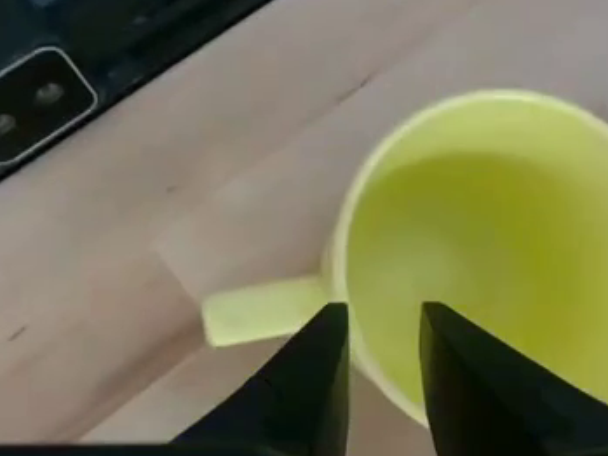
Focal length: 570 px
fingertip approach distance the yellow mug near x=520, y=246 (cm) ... 7.7
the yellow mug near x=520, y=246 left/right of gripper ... right
